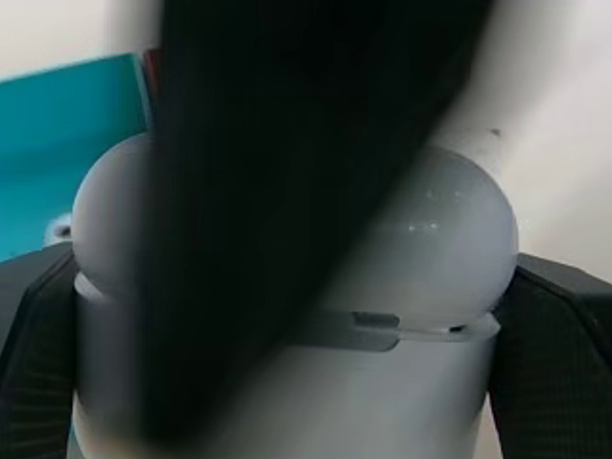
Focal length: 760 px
- depth of the white case located at column 379, row 356: 8 centimetres
- true distance pixel column 35, row 106 to the white case located at column 379, row 356: 25 centimetres
- depth of pixel column 532, row 262: 9 centimetres
